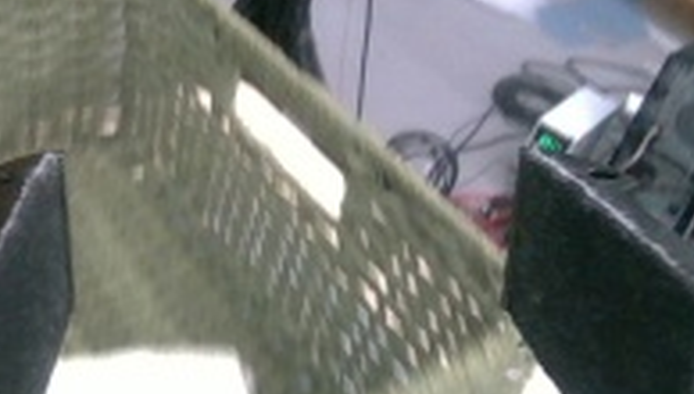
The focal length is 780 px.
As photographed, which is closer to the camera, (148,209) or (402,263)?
(402,263)

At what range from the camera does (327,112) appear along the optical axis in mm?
287

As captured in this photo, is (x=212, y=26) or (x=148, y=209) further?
(x=148, y=209)

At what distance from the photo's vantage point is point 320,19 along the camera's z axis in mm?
2040

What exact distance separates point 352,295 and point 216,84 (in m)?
0.111

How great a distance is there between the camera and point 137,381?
0.283m

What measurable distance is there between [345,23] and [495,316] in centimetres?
186.9

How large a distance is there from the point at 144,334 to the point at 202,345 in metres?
0.025

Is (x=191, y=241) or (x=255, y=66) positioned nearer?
(x=255, y=66)

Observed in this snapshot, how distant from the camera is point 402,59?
196.5 centimetres

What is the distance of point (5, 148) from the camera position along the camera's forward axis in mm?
376

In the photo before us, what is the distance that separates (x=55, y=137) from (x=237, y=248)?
0.404 ft

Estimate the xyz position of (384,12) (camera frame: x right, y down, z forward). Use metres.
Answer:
(0.092, -0.495, 2.124)

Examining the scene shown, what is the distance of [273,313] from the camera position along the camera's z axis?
0.347m

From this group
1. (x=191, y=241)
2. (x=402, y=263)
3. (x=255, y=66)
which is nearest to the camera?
(x=402, y=263)

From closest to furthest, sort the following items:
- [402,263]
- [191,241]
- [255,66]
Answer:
[402,263] < [255,66] < [191,241]

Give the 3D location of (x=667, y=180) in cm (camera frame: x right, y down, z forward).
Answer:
(55.1, -3.0, 148.4)

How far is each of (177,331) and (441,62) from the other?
68.32 inches

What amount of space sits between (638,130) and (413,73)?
0.595 m

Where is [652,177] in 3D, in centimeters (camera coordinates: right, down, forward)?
(53.3, -3.6, 150.0)

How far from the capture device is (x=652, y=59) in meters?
2.253

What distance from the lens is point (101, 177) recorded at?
391 millimetres

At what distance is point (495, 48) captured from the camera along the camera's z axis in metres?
2.107
